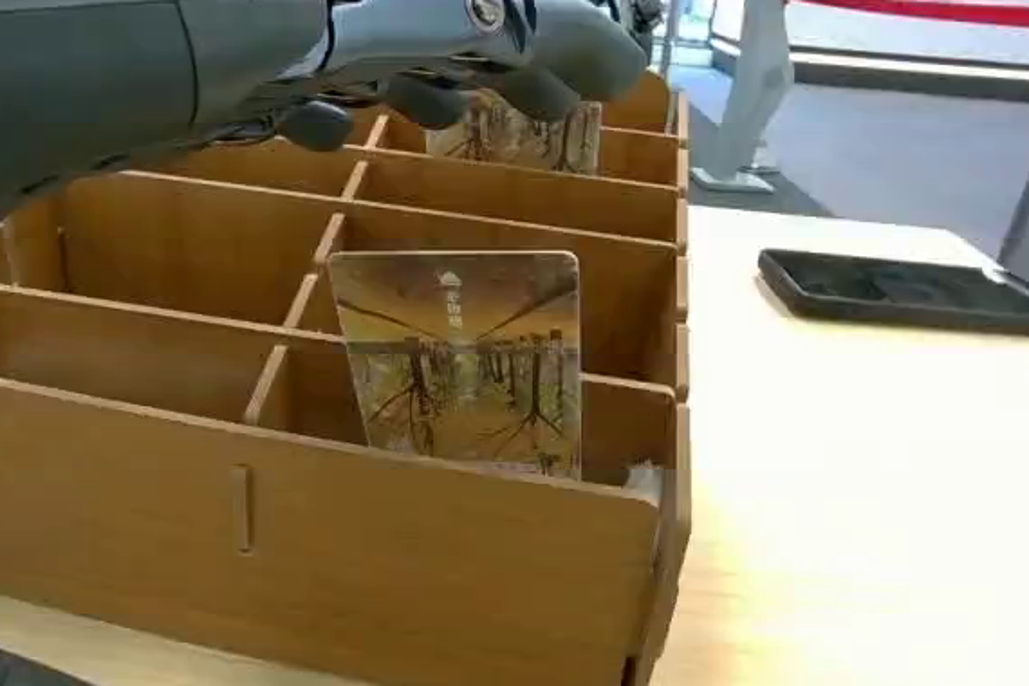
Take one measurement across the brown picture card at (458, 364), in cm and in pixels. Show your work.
Physical size ≈ 5.1 cm
Endpoints: (349, 364), (580, 364)
Size in the image = 580 - 349 = 231 px
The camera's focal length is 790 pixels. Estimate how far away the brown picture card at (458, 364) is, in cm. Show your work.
Distance = focal length · physical size / size in the image = 790 · 5.1 / 231 = 17.4 cm
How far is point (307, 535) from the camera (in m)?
0.180
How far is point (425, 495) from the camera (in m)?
0.169
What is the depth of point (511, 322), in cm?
16.4
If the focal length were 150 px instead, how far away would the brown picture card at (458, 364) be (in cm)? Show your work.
Distance = focal length · physical size / size in the image = 150 · 5.1 / 231 = 3.3 cm
